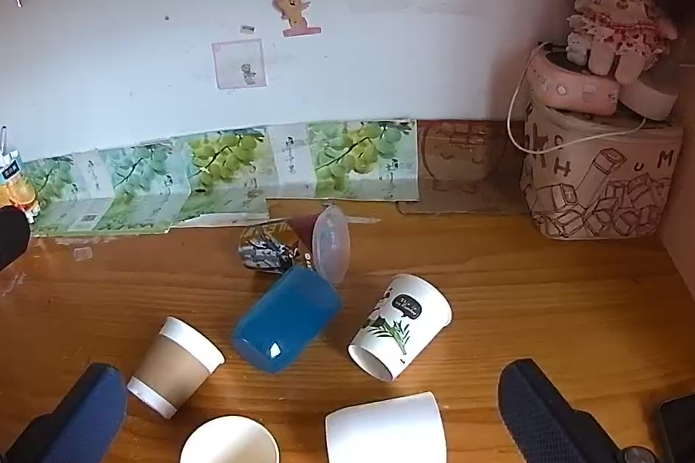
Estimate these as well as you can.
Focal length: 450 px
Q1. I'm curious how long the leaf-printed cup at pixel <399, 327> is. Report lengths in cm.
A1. 10.4 centimeters

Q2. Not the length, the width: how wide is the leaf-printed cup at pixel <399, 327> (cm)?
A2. 6.1 centimeters

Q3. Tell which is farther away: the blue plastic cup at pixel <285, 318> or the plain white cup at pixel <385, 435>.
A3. the blue plastic cup

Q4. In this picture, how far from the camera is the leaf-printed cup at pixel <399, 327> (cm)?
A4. 38.5 centimeters

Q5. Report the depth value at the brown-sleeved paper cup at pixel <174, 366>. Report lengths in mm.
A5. 384 millimeters

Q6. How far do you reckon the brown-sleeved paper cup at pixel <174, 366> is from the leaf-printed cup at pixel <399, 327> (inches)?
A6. 8.2 inches

